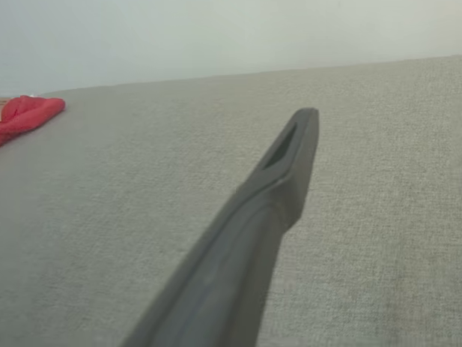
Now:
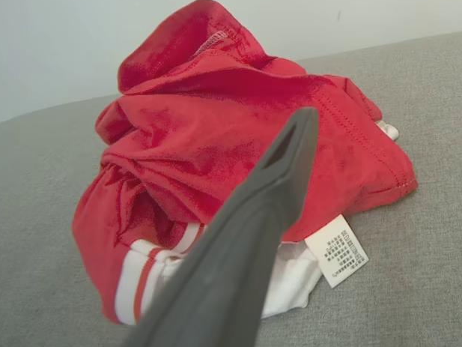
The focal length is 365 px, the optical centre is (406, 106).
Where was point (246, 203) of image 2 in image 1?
on the gripper
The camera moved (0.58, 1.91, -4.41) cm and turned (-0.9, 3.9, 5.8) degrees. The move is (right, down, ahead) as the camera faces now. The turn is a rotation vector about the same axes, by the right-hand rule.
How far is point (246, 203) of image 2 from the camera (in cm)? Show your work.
Match in image 1: it moves with the camera, so can't triangulate
Depth ≈ 7.6 cm
